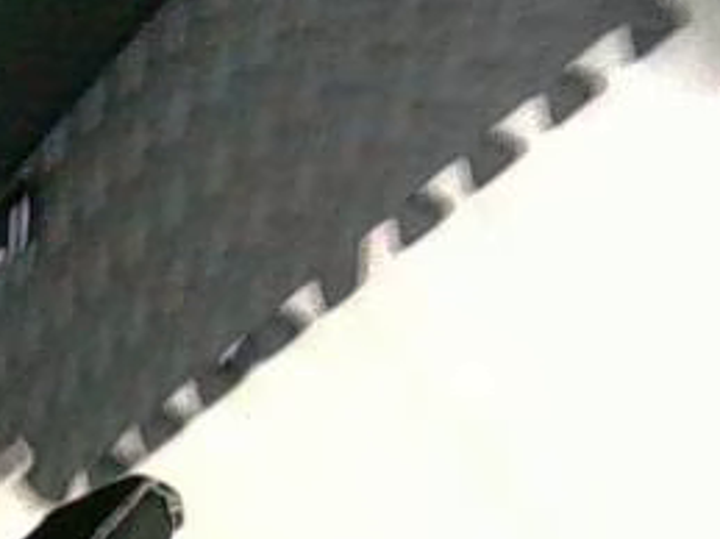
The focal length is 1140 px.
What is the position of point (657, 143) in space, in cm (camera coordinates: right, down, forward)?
(15.4, -6.5, 58.7)

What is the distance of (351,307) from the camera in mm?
659

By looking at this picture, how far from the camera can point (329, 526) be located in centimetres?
68.7

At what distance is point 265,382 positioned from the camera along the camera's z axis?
682mm

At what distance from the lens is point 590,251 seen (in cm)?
61.1

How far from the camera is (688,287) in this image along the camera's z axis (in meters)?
0.592

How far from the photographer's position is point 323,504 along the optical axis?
2.248 feet

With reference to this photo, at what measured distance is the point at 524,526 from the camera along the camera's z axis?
65.1cm

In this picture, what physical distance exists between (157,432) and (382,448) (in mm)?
131

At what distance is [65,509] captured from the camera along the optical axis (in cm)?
10.0

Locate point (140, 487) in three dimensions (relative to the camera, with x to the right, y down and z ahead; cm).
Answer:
(-2.0, 2.0, 10.6)

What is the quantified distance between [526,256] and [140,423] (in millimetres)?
236

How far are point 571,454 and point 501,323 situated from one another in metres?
0.085

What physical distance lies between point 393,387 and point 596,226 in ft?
0.495

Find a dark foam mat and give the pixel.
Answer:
(348, 126)
